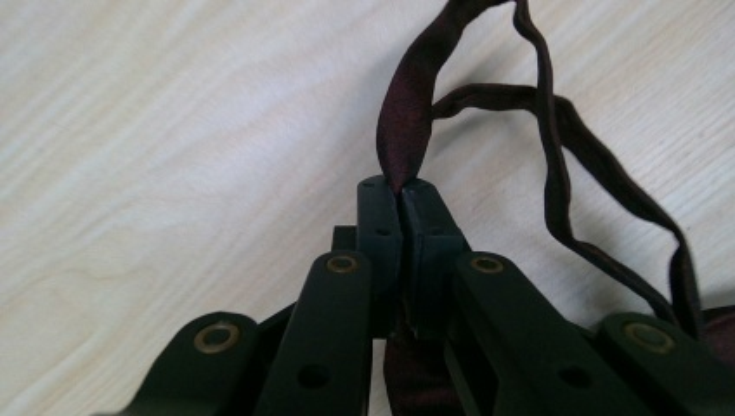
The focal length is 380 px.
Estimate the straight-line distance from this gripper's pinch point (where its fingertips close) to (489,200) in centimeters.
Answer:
3.2

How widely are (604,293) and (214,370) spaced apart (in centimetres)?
11.8

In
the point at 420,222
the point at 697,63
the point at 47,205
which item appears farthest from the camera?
the point at 47,205

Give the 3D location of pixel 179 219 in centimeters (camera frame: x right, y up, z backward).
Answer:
(-6.7, -0.4, -13.3)

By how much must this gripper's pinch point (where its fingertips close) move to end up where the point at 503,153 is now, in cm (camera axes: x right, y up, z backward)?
(3.4, 2.0, -1.1)

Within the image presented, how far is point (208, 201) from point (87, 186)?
0.047 meters

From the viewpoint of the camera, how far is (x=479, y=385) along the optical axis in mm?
69

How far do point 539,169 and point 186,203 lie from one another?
4.75 inches

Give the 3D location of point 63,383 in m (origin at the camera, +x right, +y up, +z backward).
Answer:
(-0.112, -0.065, -0.137)

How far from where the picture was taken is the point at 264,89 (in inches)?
5.09

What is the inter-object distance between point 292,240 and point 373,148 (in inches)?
1.64

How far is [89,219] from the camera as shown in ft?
0.446

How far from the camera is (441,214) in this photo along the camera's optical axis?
89 mm

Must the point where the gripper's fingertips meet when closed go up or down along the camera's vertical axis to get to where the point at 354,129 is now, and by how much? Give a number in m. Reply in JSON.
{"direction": "up", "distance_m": 0.029}

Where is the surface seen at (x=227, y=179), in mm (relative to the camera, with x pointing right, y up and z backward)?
(-49, 10, -131)

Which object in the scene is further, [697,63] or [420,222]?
[697,63]

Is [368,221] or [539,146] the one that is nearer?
[368,221]

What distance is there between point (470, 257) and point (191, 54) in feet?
0.387

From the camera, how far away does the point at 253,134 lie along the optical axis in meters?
0.130

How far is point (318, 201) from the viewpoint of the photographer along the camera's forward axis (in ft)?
0.420

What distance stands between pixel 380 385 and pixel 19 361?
5.31 inches

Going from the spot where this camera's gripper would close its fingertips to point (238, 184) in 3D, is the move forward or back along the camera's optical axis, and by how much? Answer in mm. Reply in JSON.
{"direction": "forward", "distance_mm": 19}

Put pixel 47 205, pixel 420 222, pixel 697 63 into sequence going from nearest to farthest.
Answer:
1. pixel 420 222
2. pixel 697 63
3. pixel 47 205

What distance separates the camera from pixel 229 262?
131 mm

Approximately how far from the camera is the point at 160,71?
133 mm

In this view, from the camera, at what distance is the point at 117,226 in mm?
135
